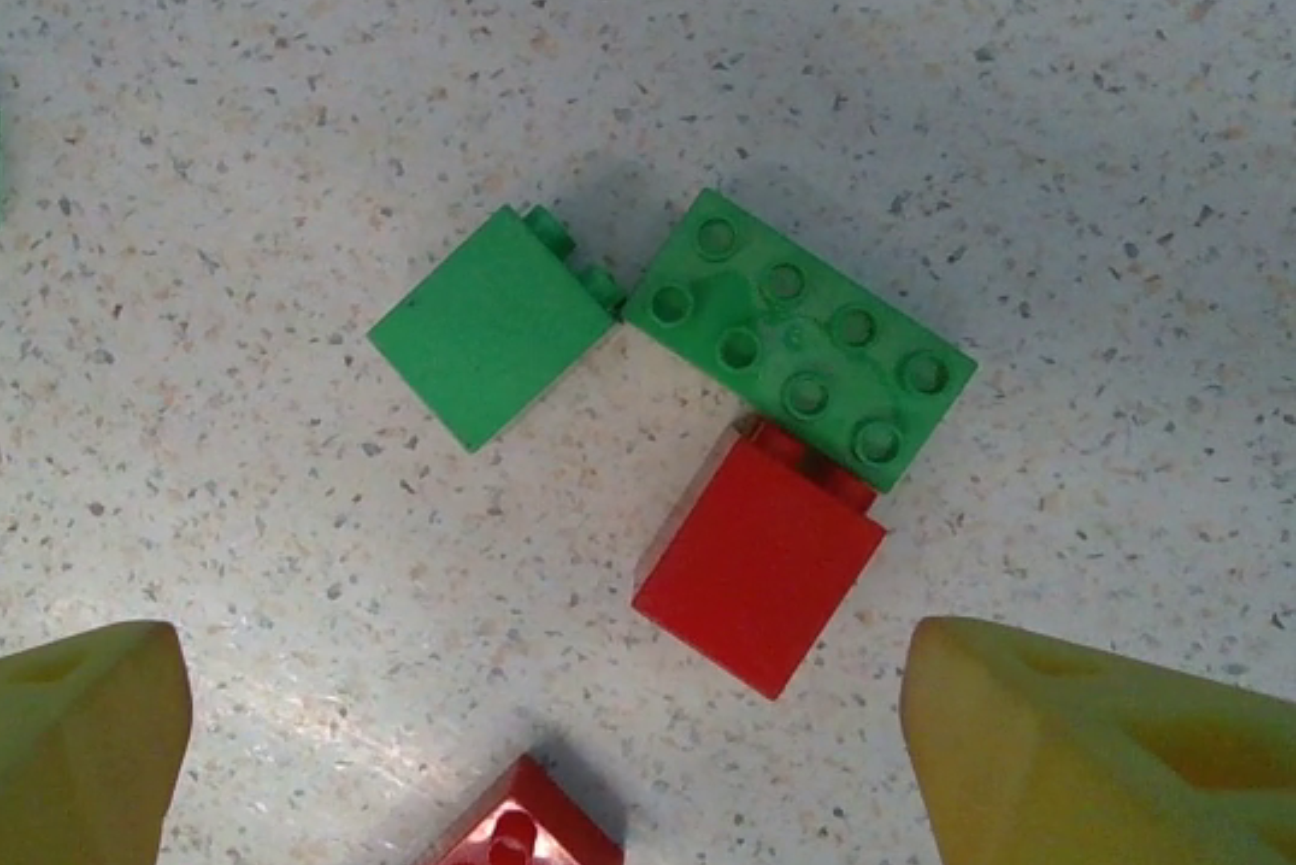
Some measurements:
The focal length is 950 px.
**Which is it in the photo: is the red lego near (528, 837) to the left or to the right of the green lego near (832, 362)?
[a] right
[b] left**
b

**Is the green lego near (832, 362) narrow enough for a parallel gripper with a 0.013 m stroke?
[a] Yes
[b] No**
b

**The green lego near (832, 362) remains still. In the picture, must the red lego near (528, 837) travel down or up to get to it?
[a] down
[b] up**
b

